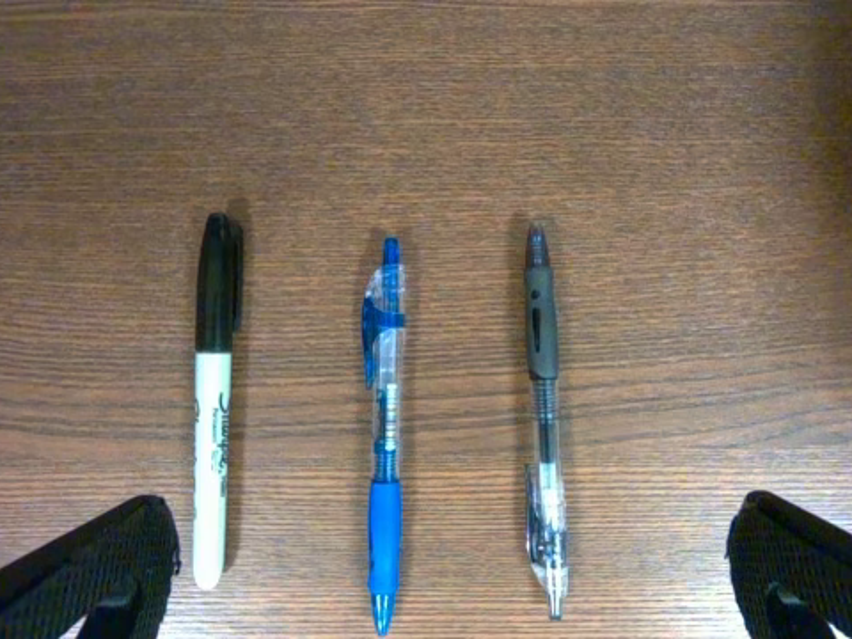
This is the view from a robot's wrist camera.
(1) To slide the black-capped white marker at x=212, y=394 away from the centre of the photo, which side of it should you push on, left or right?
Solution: right
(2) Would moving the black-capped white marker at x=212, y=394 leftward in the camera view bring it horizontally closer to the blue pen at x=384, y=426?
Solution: no
